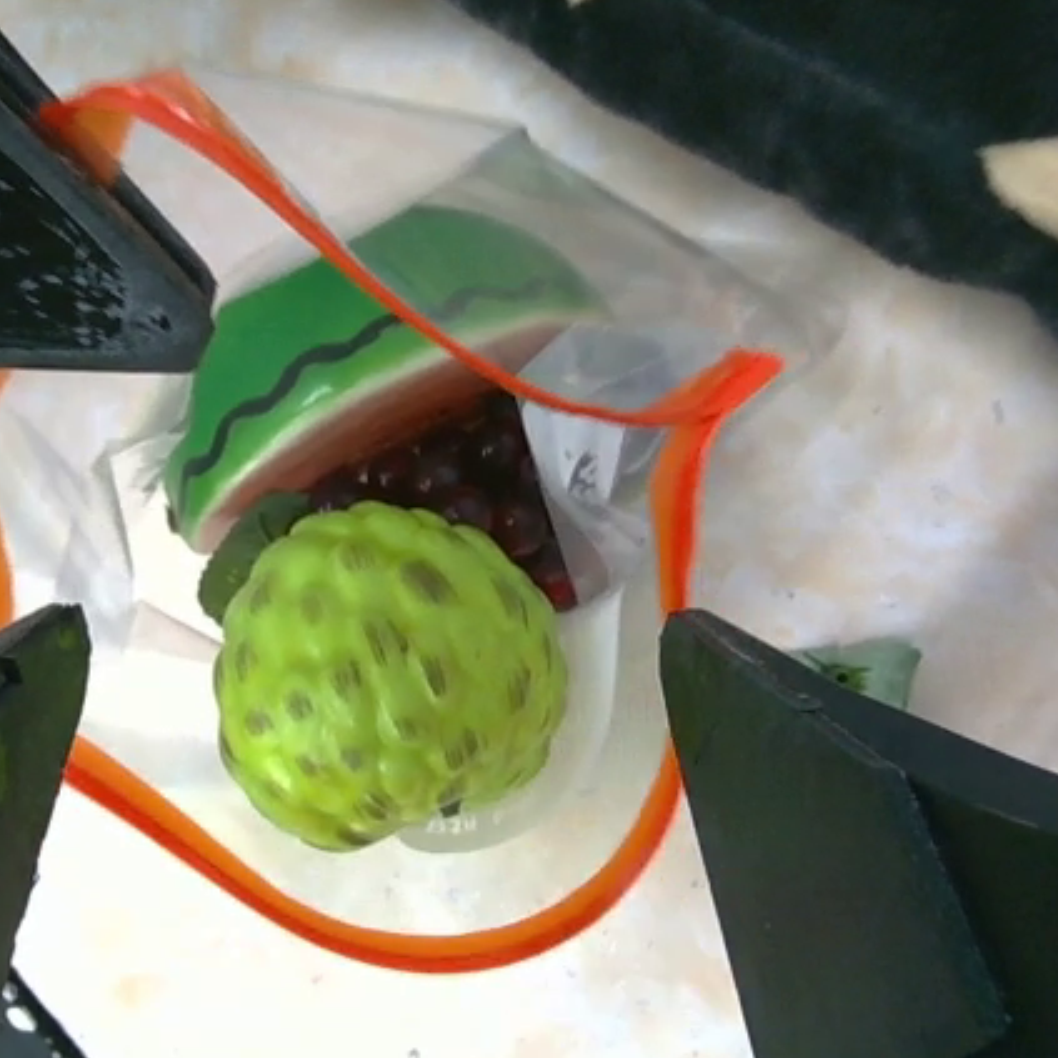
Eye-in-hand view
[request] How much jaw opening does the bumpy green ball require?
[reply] 75 millimetres
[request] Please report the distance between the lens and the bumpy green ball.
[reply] 191 millimetres
